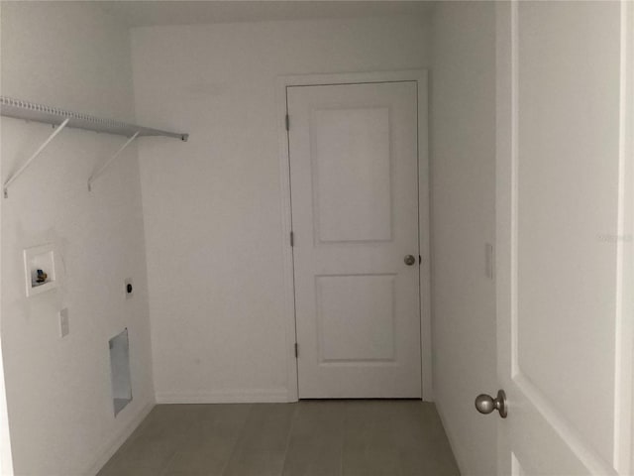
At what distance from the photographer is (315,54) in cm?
340

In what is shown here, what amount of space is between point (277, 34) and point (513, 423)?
9.60ft

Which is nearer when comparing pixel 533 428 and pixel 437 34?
pixel 533 428

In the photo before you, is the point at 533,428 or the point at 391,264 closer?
the point at 533,428

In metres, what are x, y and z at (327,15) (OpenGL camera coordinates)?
(0.06, 1.37, -3.29)

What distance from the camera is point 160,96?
11.4ft

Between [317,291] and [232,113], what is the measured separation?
1290 millimetres

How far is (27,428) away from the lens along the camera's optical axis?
7.26 feet

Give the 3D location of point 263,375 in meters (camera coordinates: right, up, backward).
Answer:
(-0.37, -0.94, -3.65)

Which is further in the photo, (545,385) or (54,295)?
(54,295)

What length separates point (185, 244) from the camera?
11.8 ft

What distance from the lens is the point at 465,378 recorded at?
2.50m

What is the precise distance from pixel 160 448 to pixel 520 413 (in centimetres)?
253

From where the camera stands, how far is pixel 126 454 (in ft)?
9.80

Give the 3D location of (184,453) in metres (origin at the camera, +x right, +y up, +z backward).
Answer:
(-0.74, -1.20, -2.98)

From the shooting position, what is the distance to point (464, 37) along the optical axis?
7.73 ft

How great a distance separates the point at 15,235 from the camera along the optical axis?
85.3 inches

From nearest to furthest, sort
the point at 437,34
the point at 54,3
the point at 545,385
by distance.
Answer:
the point at 545,385
the point at 54,3
the point at 437,34

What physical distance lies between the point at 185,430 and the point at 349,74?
2.43 meters

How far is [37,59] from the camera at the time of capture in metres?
2.38

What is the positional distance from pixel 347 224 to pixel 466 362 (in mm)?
1319

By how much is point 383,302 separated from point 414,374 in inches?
20.6

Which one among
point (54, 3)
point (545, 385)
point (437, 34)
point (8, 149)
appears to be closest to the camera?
point (545, 385)
